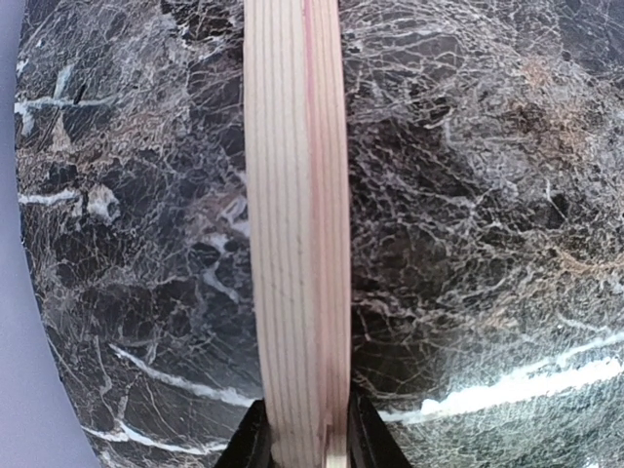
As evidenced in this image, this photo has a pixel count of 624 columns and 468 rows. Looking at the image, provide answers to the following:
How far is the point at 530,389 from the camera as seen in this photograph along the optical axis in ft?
0.269

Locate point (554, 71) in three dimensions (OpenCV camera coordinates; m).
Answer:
(0.070, -0.046, 0.068)

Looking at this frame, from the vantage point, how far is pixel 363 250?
0.284ft

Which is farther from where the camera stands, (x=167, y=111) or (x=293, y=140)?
(x=167, y=111)

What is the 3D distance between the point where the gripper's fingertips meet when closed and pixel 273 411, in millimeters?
20

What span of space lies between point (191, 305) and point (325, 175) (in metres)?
0.058

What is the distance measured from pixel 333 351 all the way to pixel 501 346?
5.0 cm

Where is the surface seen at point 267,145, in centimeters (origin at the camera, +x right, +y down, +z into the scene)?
(-0.8, -2.0, 7.4)

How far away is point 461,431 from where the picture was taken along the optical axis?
0.089 metres

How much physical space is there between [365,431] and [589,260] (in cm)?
8.0

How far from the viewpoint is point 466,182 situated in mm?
78

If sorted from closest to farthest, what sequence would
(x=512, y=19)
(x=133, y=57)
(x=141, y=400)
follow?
(x=512, y=19)
(x=133, y=57)
(x=141, y=400)

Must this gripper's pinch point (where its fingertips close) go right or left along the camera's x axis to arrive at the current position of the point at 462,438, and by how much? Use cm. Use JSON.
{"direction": "right", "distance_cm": 5.1}

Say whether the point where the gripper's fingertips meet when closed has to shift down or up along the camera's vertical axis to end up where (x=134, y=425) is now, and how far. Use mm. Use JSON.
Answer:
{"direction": "down", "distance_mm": 29}

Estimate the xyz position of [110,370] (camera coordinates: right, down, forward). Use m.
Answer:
(-0.079, 0.056, 0.114)

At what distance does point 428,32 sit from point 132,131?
9.4 cm

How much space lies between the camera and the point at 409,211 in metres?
0.083

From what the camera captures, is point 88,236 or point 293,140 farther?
point 88,236

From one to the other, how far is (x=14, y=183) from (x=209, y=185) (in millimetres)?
110

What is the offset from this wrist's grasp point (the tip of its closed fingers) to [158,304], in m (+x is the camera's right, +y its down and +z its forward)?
(-0.051, -0.031, 0.010)

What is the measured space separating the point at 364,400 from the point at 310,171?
0.064m

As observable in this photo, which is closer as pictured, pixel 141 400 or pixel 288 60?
pixel 288 60

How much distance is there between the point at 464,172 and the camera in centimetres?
7.8

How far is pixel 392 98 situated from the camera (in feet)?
0.260

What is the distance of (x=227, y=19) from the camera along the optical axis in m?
0.084

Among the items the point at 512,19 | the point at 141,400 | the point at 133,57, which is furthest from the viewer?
the point at 141,400

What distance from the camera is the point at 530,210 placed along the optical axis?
0.248 feet
